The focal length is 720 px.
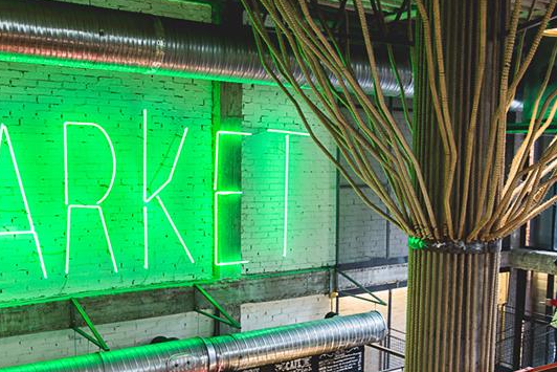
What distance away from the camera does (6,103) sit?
7.61m

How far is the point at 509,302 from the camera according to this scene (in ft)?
40.9

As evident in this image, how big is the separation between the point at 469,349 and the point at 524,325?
9256 millimetres

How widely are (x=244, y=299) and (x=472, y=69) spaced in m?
5.89

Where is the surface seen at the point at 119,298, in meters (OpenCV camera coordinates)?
(-1.82, 1.29, 8.28)

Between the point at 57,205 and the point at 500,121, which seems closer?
the point at 500,121

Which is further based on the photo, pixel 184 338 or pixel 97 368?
pixel 184 338

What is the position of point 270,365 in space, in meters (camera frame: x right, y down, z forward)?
(-0.10, 2.33, 9.22)

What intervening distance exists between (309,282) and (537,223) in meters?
4.81

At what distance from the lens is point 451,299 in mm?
3922

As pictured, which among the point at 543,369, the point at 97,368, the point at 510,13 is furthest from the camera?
the point at 97,368

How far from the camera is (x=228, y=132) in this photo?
351 inches

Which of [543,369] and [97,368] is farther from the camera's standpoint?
[97,368]

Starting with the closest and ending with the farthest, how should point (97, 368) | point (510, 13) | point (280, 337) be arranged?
point (510, 13) < point (97, 368) < point (280, 337)

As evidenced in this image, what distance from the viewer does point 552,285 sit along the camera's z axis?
469 inches

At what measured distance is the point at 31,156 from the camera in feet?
25.4

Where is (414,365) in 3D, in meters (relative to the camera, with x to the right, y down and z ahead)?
(0.79, 1.04, 4.10)

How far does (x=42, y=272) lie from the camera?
25.8 ft

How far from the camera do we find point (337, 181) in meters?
10.2

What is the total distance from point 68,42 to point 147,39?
2.41 feet

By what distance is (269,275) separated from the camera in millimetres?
9469

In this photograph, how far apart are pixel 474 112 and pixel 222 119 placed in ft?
18.6

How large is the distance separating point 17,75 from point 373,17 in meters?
4.44
